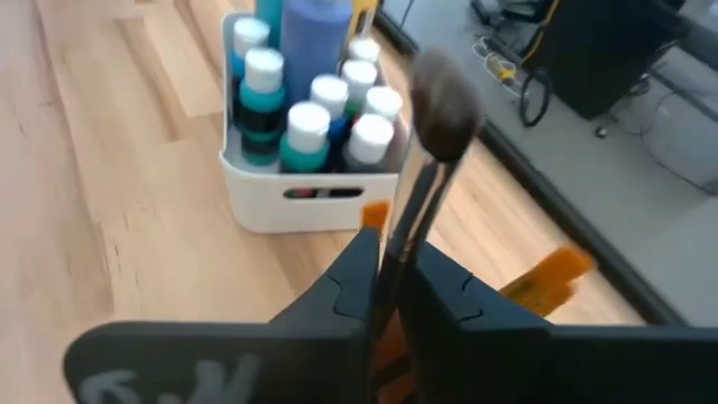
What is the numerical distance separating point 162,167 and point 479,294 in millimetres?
309

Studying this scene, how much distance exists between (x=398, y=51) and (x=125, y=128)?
35.1 cm

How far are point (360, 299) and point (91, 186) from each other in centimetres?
30.3

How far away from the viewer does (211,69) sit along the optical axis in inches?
15.53

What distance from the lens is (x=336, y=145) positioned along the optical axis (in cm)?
26.7

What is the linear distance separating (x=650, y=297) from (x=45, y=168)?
0.531 m

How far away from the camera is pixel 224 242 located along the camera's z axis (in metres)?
0.282

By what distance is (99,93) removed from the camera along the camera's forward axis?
33.9 cm

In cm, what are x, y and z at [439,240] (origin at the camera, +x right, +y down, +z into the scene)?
(7.6, 3.4, 33.2)

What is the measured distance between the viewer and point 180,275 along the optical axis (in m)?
0.260

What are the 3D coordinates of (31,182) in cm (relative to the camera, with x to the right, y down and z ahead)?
(-24.7, -1.6, 27.4)

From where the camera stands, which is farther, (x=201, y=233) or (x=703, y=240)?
(x=703, y=240)

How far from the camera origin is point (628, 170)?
2.007 metres

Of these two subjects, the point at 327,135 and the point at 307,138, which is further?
the point at 327,135

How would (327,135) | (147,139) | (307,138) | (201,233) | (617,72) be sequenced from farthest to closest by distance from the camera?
(617,72) > (147,139) > (201,233) > (327,135) > (307,138)

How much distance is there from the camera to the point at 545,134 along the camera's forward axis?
2015 mm

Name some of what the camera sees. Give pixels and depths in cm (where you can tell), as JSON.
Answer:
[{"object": "paint bottles", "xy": [307, 127], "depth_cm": 23.2}, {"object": "thin dark paintbrush", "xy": [421, 178]}]

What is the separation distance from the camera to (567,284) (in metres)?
0.127
